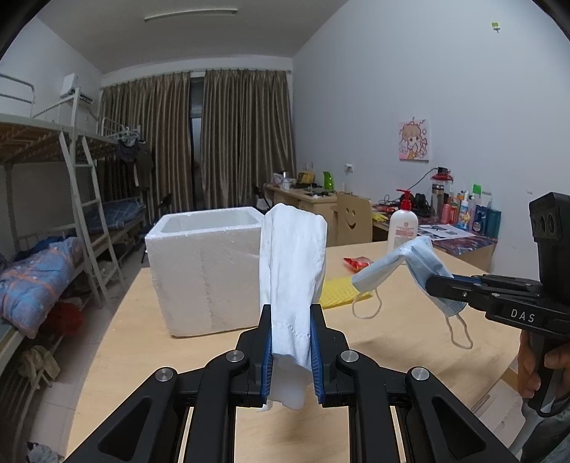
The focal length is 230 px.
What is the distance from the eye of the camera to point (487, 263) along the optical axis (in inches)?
33.65

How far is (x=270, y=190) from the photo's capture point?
3.274 meters

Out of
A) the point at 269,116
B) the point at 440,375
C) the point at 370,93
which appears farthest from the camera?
the point at 269,116

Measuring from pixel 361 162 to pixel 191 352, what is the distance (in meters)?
2.142

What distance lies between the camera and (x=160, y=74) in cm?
278.8

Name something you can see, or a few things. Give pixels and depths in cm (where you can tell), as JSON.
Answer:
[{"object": "wooden table", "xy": [260, 443], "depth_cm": 15.2}, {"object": "open white foam box", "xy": [205, 274], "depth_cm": 29.1}, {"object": "mask", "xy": [423, 257], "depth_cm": 17.6}, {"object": "folded white tissue", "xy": [291, 267], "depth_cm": 12.3}, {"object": "bunk bed", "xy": [42, 229]}]

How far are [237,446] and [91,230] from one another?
9.920 ft

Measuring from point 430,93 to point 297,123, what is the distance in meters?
2.621

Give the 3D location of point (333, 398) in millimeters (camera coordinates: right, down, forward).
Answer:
(16, 55, 62)

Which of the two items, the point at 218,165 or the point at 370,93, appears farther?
the point at 218,165

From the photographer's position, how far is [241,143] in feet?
11.465

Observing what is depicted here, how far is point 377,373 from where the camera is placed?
65mm

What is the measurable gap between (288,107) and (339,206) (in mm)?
2973

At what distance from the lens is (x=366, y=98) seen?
1.809 meters

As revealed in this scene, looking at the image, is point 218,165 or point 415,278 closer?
point 415,278

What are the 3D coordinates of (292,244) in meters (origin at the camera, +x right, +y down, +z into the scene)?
(0.004, 0.007, 0.137)

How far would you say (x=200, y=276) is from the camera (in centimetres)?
28.9

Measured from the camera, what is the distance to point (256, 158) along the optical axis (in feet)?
11.924
